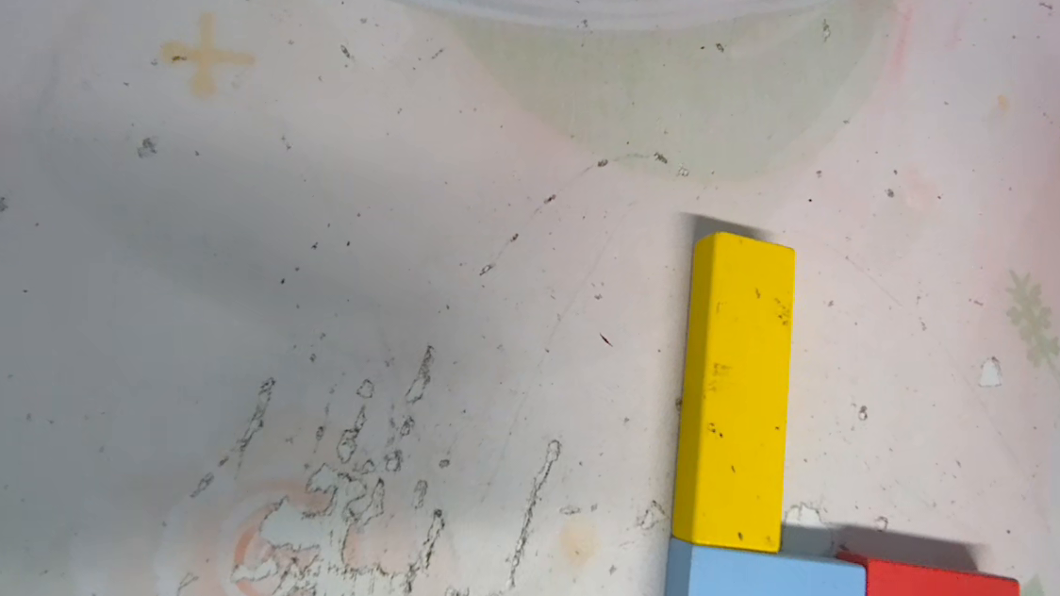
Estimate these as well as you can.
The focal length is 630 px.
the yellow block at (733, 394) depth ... 194 mm
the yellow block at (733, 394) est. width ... 33 mm
